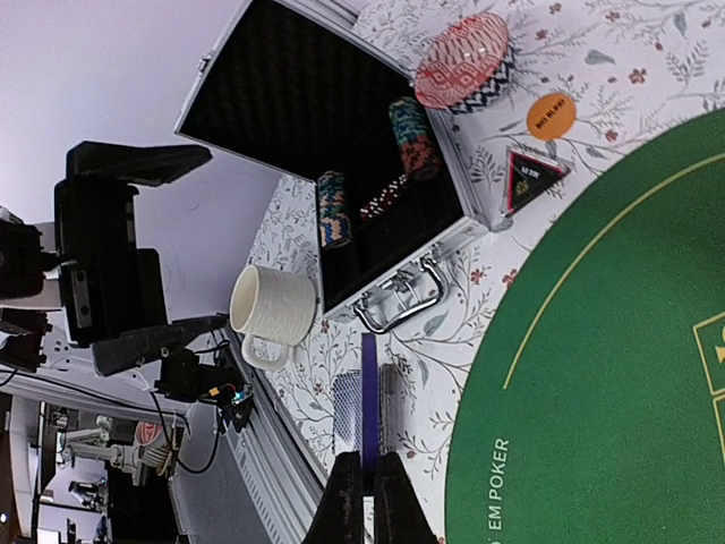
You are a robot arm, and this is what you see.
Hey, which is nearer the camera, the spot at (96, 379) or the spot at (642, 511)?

spot at (642, 511)

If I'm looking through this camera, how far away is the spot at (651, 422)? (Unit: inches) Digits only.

6.8

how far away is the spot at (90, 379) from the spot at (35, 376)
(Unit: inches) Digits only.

5.3

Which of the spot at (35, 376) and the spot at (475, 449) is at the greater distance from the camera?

spot at (35, 376)

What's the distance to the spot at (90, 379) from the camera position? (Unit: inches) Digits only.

27.2

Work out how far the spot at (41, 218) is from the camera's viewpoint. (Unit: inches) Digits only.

22.0

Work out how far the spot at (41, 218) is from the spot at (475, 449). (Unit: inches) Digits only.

31.6

